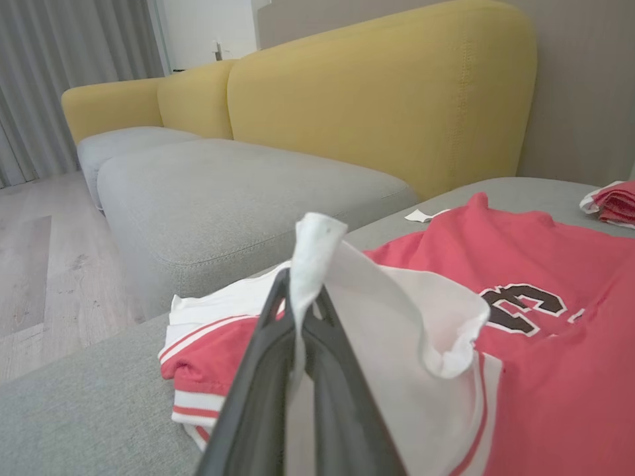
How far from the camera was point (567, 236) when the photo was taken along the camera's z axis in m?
0.32

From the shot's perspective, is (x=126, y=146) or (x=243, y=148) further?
(x=126, y=146)

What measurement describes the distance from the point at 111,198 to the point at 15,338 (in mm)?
468

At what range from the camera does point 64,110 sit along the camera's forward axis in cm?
206.9

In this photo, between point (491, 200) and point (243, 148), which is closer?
point (491, 200)

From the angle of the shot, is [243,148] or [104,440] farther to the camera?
[243,148]

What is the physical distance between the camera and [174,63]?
105.36 inches

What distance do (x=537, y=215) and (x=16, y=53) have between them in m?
3.56

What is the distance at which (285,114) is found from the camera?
109.2 centimetres

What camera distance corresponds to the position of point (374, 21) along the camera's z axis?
798 mm

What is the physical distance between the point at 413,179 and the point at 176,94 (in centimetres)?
172.3

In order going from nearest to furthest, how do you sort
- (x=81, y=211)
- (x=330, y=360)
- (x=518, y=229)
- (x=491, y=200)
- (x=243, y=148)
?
(x=330, y=360) < (x=518, y=229) < (x=491, y=200) < (x=243, y=148) < (x=81, y=211)

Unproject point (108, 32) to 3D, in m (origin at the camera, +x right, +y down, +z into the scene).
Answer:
(-1.798, -1.782, 2.660)

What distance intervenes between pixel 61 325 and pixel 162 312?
0.65 meters

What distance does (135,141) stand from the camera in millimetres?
1515

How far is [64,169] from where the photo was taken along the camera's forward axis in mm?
2742

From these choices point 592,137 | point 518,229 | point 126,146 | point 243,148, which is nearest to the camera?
point 518,229

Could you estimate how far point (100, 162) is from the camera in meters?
1.30

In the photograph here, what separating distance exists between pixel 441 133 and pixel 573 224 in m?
0.37

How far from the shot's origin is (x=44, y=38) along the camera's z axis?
2409mm

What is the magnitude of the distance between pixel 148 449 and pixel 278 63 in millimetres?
1143

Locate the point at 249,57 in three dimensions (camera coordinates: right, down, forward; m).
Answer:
(-0.267, -0.714, 1.275)

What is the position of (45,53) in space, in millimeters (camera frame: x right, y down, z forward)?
(-2200, -1512, 2442)
